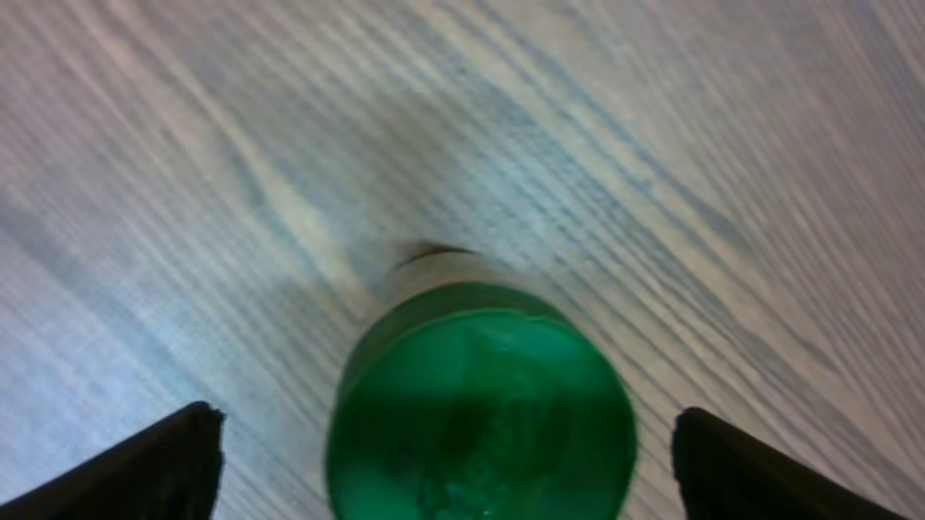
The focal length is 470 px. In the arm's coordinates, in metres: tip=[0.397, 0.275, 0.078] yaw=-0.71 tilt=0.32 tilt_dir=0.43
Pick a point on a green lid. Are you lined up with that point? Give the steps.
Green lid: pixel (483, 432)
Going straight down, the gripper lands at: (457, 430)
Gap right in the image ≈ 0.005 m
Gap up in the image ≈ 0.002 m
Image right, in the arm's axes = (cos(yaw), sin(yaw)) = (cos(-0.71), sin(-0.71)) = (0.758, -0.652)
Image up, in the arm's axes = (-sin(yaw), cos(yaw)) = (0.652, 0.758)
Move = gap right × image right + gap up × image up = 0.005 × (0.758, -0.652) + 0.002 × (0.652, 0.758) = (0.005, -0.002) m
Goal = tip + move = (0.397, 0.275) + (0.005, -0.002) = (0.402, 0.273) m
Distance to move = √(0.005² + (-0.002)²) = 0.005 m
Lined up (within 0.02 m)? 0.005 < 0.02, so yes
